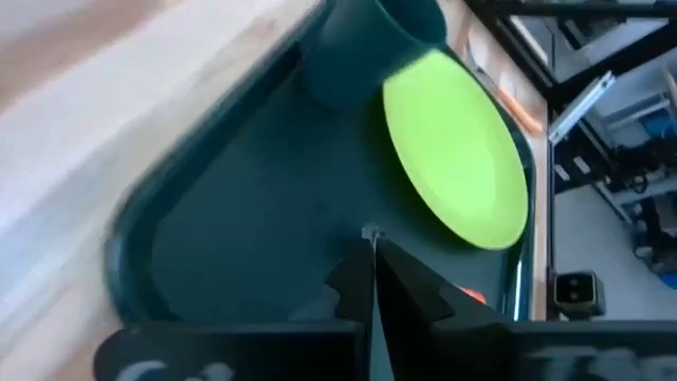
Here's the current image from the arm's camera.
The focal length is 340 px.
**Question:** Tell which is farther away: the spot at (x=509, y=88) or the spot at (x=340, y=43).
**Answer:** the spot at (x=509, y=88)

**Question:** How much distance separates the camera from the spot at (x=134, y=44)?
**Answer:** 225 mm

**Question:** quick check: the spot at (x=385, y=25) or the spot at (x=330, y=78) closer to cam?
**Answer:** the spot at (x=385, y=25)

**Question:** Give me the depth of the spot at (x=315, y=194).
**Answer:** 265 mm

